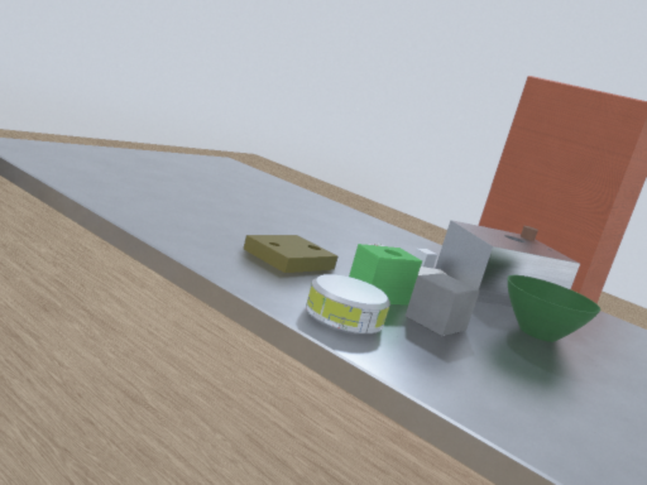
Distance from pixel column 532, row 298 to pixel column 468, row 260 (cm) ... 17
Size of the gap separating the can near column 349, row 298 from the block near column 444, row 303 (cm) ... 5
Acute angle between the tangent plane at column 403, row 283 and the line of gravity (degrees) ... 0
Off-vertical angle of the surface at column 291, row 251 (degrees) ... 89
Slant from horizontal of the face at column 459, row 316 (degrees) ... 90
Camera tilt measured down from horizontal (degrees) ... 14
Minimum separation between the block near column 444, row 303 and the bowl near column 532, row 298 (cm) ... 7
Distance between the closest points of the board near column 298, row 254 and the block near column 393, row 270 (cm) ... 6
